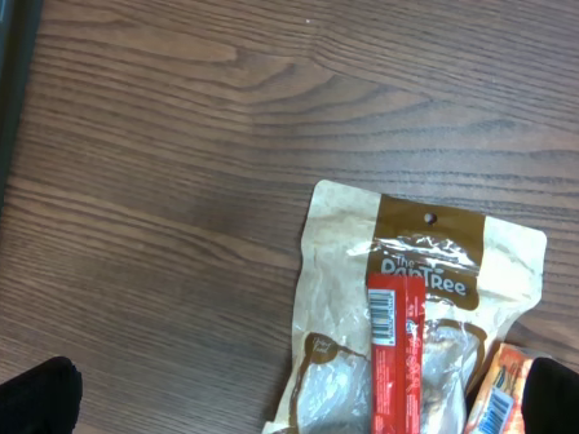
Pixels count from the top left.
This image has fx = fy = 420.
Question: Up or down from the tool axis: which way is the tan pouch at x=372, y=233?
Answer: Move the gripper down.

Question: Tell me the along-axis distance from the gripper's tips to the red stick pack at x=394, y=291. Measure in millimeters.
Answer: Approx. 136 mm.

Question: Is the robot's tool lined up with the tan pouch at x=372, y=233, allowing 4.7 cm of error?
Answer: No.

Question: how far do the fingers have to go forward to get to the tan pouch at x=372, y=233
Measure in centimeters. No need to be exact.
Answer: It's 17 cm.

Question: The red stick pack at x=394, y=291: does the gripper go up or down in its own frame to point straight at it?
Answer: It's down in the gripper's frame.

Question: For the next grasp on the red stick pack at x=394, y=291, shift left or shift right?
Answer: The red stick pack at x=394, y=291? right.

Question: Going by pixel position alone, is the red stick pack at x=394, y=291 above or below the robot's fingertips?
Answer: In the picture, the red stick pack at x=394, y=291 is above the robot's fingertips.

